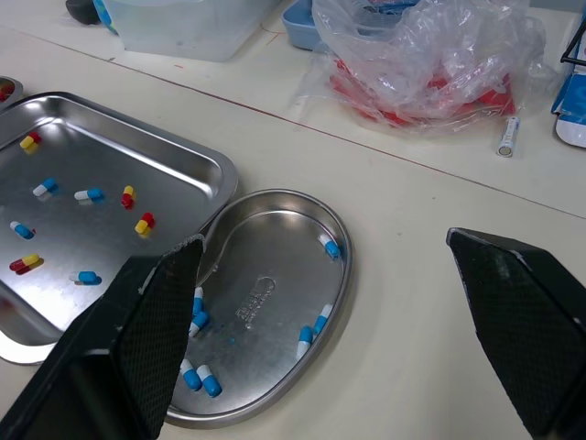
Give me the range from the camera to the blue-white capsule at pixel (326, 311).
Depth: 9.2 inches.
Report the longest visible dimension of the tray at pixel (267, 277).
Roughly 6.5 inches at its longest.
For this image, determine the depth of the tray at pixel (267, 277).
Its depth is about 10.2 inches.
